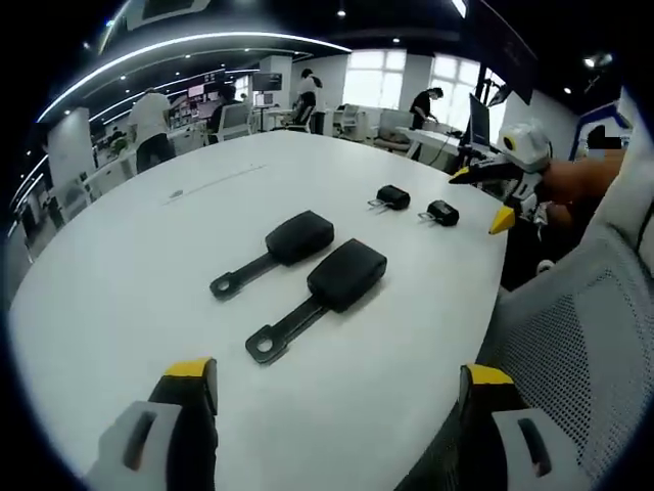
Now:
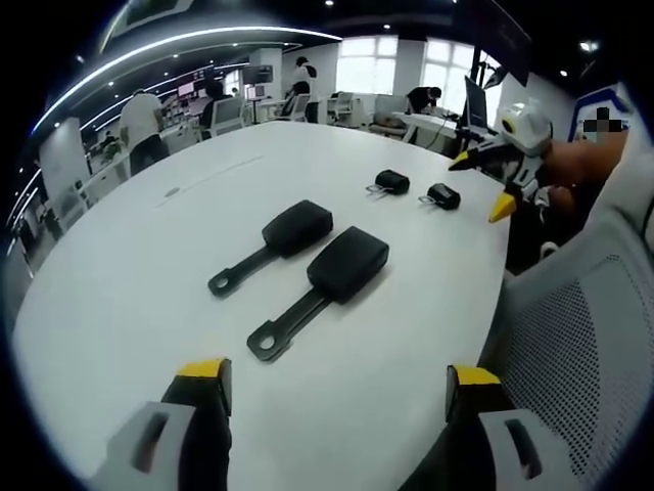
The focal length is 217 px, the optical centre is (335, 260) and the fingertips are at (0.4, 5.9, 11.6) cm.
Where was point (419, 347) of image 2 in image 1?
[414, 356]
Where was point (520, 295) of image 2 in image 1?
[513, 309]
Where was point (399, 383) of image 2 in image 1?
[393, 390]
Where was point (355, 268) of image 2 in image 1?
[354, 279]
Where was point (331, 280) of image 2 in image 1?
[330, 289]
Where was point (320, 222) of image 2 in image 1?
[322, 233]
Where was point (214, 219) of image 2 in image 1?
[217, 223]
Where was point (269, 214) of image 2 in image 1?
[272, 222]
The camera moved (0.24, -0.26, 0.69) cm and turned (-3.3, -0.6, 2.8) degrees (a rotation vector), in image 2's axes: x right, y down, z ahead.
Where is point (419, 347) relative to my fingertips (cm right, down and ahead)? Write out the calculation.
In image 1: (414, 356)
Lens distortion: too large to triangulate
Depth by eye ≈ 16.1 cm
Right of the camera ≈ 7.0 cm
Down from the camera ≈ 7.2 cm
From the fingertips = (right, down, depth) - fingertips = (7.0, 7.2, 16.1) - (0.4, 5.9, 11.6) = (6.6, 1.3, 4.5) cm
If I closed now, would that point be between the fingertips? no
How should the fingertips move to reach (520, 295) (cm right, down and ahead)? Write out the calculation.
In image 1: (513, 309)
Lens distortion: too large to triangulate
Depth by eye ≈ 17.9 cm
Right of the camera ≈ 21.2 cm
Down from the camera ≈ 3.9 cm
From the fingertips = (right, down, depth) - fingertips = (21.2, 3.9, 17.9) - (0.4, 5.9, 11.6) = (20.8, -2.0, 6.3) cm
If I closed now, would that point be between the fingertips? no
